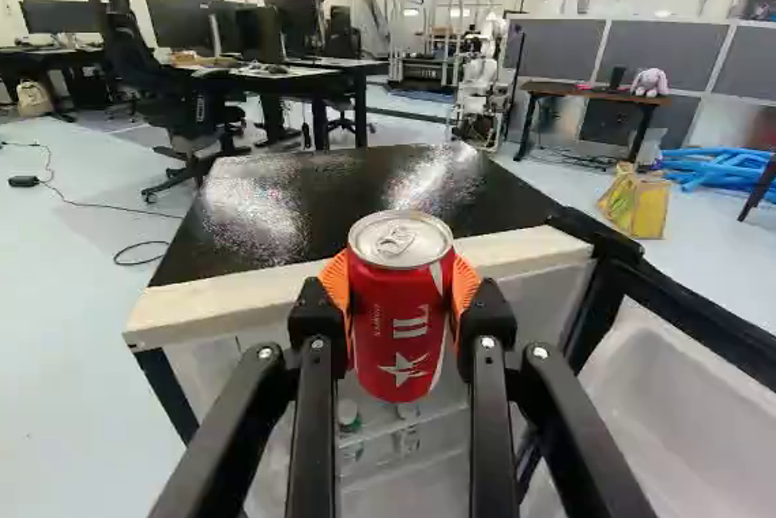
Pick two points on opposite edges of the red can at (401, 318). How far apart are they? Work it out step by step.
Physical size ≈ 10.8 cm
Edges: (401, 211), (401, 401)
Apparent size = 401 − 211 = 190 px
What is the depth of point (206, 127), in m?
1.860
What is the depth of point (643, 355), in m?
0.314
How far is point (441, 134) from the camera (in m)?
3.730
